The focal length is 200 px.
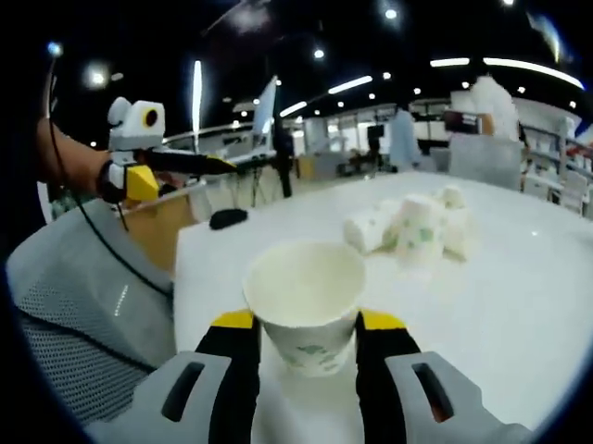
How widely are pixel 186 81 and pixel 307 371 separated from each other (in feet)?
15.291

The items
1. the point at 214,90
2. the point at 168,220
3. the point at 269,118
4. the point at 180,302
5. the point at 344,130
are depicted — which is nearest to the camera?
the point at 180,302

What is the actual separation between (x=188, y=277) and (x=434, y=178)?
3.352 ft

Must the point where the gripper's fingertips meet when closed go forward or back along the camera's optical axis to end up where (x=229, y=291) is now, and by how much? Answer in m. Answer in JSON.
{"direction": "forward", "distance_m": 0.083}

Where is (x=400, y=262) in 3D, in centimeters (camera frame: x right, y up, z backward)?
(12.3, -4.9, -23.1)

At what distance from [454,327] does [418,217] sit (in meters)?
0.127

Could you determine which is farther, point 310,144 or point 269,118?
point 310,144

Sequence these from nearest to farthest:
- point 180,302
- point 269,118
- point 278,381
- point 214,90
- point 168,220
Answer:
point 278,381 → point 180,302 → point 269,118 → point 168,220 → point 214,90

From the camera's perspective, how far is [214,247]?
0.330 m

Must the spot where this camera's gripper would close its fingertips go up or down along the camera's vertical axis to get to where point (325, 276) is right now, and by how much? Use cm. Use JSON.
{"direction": "up", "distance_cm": 2.6}

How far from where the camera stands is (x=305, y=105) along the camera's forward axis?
16.487 feet

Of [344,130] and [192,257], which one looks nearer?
[192,257]

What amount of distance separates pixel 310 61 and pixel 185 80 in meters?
2.568

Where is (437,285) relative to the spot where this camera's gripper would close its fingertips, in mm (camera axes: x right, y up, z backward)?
(135, -12, -48)

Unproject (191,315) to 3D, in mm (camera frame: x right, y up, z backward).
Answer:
(-124, -99, -170)

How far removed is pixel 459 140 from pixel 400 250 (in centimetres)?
103.1

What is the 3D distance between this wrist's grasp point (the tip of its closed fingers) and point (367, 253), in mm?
148

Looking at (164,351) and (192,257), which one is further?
(192,257)

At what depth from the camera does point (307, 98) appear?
4727 mm

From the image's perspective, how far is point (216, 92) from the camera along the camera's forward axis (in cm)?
353.5

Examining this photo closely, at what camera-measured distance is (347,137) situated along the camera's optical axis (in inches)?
198.17

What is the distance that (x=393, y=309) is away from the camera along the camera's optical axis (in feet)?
0.527

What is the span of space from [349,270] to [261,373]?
0.342 feet

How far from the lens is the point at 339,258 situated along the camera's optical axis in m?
0.112

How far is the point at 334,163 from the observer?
5.079 meters

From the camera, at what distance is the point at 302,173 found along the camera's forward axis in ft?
17.750

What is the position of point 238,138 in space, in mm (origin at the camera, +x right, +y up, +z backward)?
(-2094, 2692, -5424)
